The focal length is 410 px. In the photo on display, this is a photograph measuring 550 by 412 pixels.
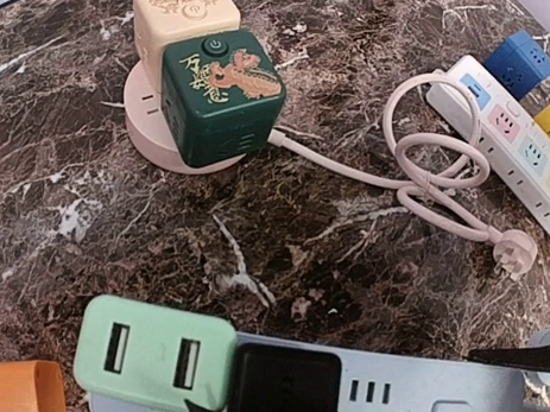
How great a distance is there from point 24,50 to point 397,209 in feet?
1.103

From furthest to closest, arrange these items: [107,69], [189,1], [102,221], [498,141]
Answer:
1. [498,141]
2. [107,69]
3. [102,221]
4. [189,1]

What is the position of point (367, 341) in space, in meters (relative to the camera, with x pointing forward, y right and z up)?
(0.259, 0.062, -0.090)

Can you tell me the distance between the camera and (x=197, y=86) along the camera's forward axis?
0.658ft

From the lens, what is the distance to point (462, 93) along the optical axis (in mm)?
282

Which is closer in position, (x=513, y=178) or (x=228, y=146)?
(x=228, y=146)

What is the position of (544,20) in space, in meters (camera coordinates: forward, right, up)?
(0.564, 0.476, 0.333)

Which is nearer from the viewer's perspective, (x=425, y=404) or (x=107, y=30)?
(x=425, y=404)

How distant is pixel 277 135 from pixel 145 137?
9.2 cm

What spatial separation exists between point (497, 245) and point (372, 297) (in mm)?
120

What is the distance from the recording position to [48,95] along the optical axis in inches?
10.81

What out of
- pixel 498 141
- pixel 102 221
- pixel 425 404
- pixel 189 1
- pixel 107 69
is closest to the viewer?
pixel 425 404

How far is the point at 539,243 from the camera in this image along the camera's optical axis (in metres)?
0.333

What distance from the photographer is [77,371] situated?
85mm

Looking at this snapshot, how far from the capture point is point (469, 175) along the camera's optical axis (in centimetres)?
34.1

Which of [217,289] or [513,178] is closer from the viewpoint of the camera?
[217,289]

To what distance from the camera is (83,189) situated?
254 millimetres

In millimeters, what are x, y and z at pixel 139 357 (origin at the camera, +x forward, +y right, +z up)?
(88, -32, -36)

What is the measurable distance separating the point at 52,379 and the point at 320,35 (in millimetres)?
352

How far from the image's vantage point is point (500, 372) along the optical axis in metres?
0.140

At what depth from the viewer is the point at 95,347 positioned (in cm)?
8.7

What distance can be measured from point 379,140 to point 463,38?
0.229m

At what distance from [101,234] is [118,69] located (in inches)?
5.43
